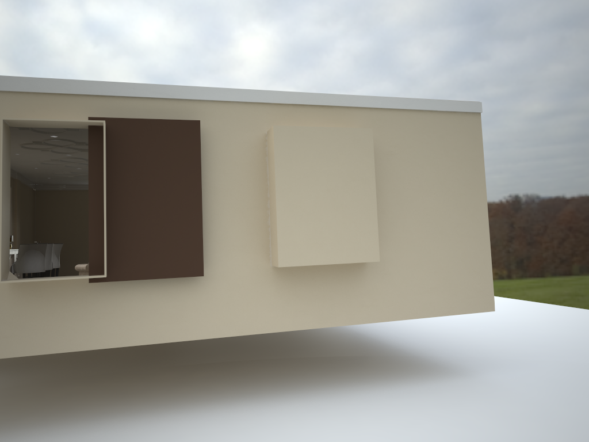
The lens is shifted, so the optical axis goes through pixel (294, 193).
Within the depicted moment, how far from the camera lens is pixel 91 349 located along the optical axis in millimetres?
4515

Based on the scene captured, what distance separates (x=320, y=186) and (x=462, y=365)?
3.10 m

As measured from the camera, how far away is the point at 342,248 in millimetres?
5000

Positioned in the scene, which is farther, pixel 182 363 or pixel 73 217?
pixel 73 217

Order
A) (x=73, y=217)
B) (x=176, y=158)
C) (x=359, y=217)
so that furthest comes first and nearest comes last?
(x=73, y=217)
(x=359, y=217)
(x=176, y=158)

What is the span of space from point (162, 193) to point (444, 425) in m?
3.20

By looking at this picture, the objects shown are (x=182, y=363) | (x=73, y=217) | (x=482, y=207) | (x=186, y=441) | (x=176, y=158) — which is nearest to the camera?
(x=186, y=441)

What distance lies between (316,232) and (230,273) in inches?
36.5

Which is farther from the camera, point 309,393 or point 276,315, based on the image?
point 309,393

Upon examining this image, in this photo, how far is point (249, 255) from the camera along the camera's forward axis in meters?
5.01

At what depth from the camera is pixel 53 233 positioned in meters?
12.2

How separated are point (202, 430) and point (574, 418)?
320cm

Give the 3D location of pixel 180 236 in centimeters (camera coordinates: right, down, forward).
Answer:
(-105, 39, 470)

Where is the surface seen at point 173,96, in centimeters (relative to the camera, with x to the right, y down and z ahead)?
(-116, -93, 492)

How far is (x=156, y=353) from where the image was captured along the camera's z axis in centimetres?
761

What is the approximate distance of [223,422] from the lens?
181 inches

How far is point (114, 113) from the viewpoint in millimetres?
4760

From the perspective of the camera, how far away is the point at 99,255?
4483 millimetres

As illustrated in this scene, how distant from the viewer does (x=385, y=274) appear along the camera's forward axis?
541cm

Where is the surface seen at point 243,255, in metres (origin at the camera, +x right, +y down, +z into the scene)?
(-0.50, 0.60, 4.99)

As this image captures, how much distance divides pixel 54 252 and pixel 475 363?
6716 mm

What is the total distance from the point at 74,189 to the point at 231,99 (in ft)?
28.8
